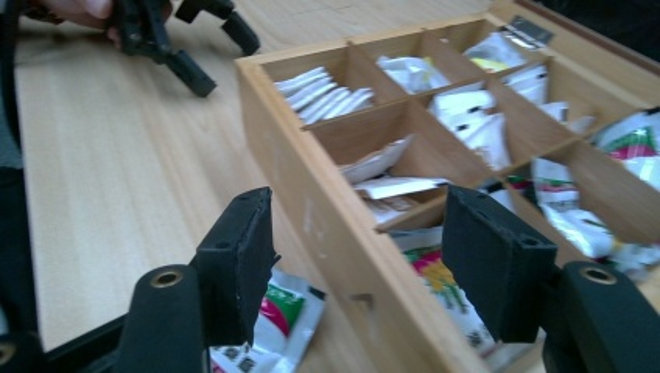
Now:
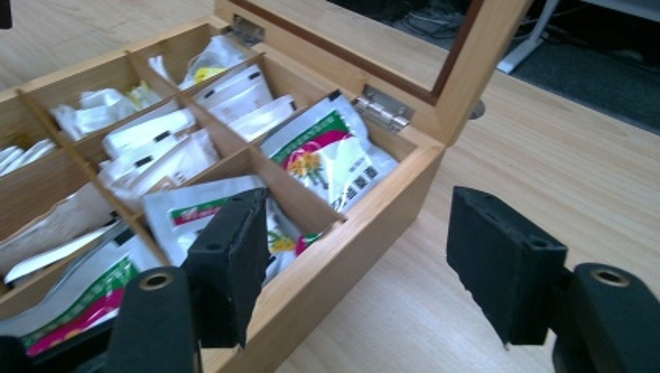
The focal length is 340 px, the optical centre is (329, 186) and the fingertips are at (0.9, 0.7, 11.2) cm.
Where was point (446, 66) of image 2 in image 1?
out of view
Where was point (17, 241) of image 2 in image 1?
[358, 168]
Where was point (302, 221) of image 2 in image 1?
[619, 226]
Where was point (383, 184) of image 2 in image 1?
out of view
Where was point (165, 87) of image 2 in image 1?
[463, 67]
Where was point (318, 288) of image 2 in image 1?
out of view
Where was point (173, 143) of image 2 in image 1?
[483, 118]
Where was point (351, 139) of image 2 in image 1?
[659, 158]
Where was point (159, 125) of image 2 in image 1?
[470, 99]
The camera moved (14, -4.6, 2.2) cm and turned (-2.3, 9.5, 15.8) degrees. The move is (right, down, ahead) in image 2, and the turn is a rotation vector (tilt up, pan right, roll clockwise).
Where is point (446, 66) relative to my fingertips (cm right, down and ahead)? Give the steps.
Match in image 1: out of view, so can't triangulate
Depth by eye ≈ 18.2 cm
Right of the camera = (x − centre x) × depth / focal length = (446 − 329) × 18.2 / 340 = 6.3 cm
Down from the camera = (y − centre y) × depth / focal length = (66 − 186) × 18.2 / 340 = -6.4 cm
Offset = (right, down, depth) − fingertips = (6.3, -6.4, 18.2) − (0.9, 0.7, 11.2) = (5.4, -7.1, 7.0) cm
Would the fingertips close on that exact spot? no
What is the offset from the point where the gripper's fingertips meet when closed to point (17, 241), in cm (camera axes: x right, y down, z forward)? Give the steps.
Match in image 1: (358, 168)
Lens distortion: small
With the camera's turn undone = (358, 168) rotated by (2.3, -9.5, -15.8) degrees = (294, 155)
Disparity in x = 294 − 17 = 277 px
Pixels from centre = 294 − 329 = -35 px
Depth = (focal length × move right − pixels from centre × move ahead) / disparity = (340 × 14 − (-35) × 2.2) / 277 = (4760 − (-77)) / 277 = 4837 / 277 = 17.5 cm
Right of the camera ≈ -16.2 cm
Down from the camera ≈ 2.9 cm
Offset = (right, down, depth) − fingertips = (-16.2, 2.9, 17.5) − (0.9, 0.7, 11.2) = (-17.1, 2.2, 6.3) cm
Would the fingertips close on that exact spot? no
